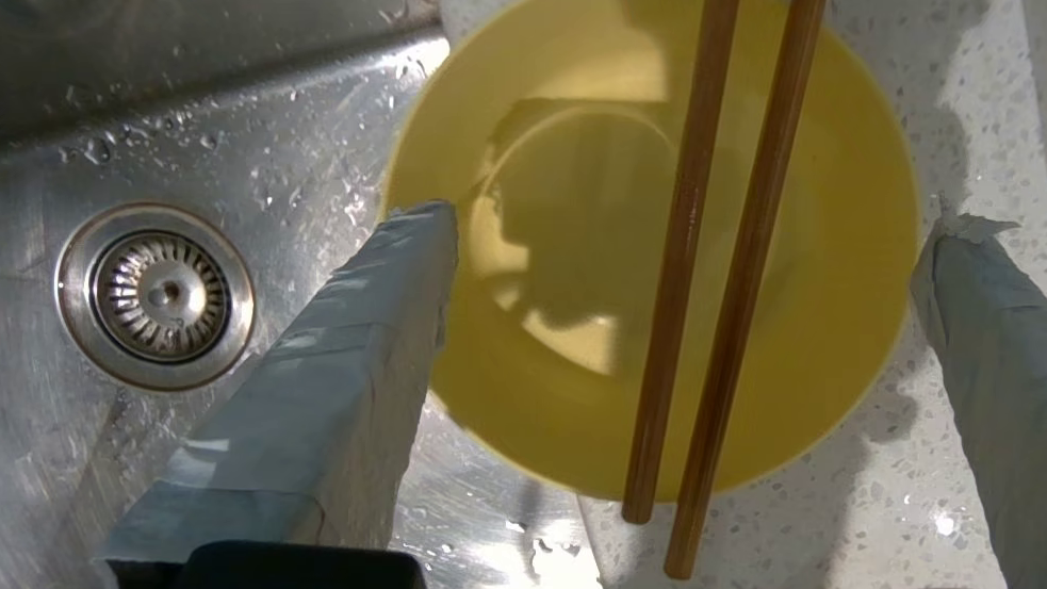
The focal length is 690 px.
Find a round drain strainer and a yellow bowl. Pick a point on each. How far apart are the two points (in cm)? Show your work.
Round drain strainer: at (154, 287), depth ~ 42.8 cm
Yellow bowl: at (604, 102), depth ~ 19.5 cm
Offset in the image plane ~ 29.5 cm
Depth offset = 42.8 - 19.5 = 23.3 cm
Distance = sqrt(offset in the image plane**2 + depth offset**2) = sqrt(29.5**2 + 23.3**2) = 37.6 cm
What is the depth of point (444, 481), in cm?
45.2
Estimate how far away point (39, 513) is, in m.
0.446
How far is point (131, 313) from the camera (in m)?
0.430
